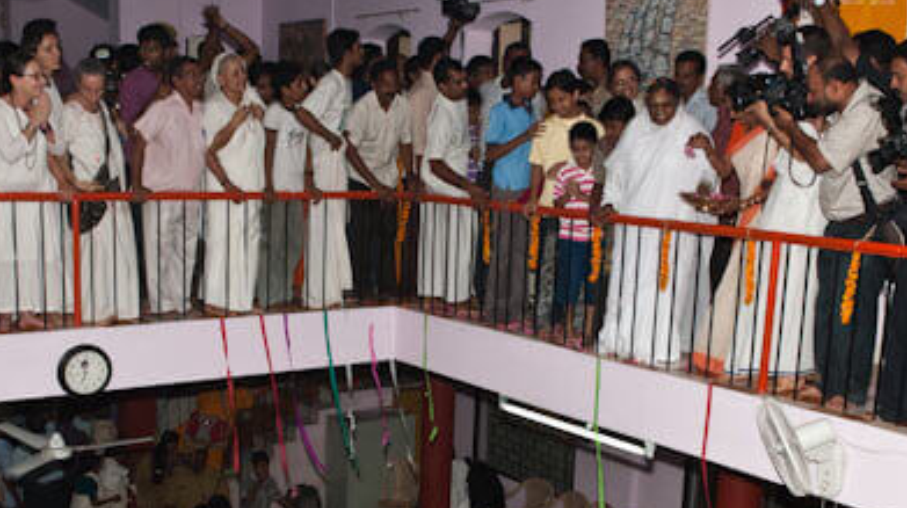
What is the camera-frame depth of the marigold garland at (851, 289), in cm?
571.3
